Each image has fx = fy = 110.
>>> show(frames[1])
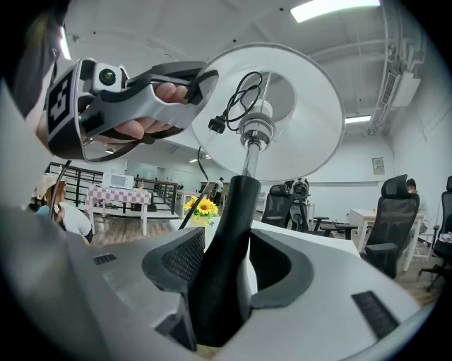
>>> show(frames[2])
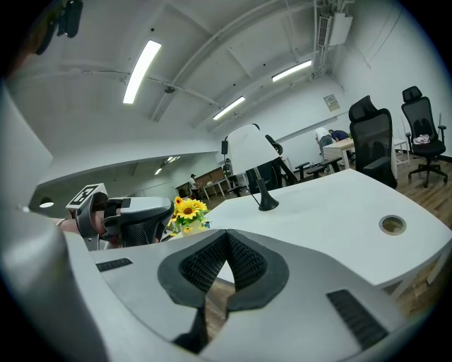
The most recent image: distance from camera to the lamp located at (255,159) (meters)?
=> 0.39 m
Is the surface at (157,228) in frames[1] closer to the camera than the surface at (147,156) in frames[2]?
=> yep
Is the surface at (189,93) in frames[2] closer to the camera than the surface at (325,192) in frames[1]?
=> yep
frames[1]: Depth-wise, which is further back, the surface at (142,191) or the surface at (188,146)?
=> the surface at (188,146)
